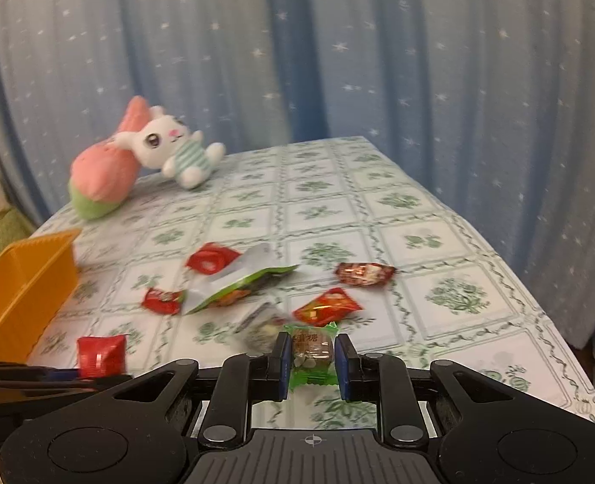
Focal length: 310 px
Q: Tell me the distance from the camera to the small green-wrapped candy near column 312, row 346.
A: 5.1 in.
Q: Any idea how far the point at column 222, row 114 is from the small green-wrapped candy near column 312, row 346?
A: 30.7 in.
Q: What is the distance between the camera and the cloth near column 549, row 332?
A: 7.1 in.
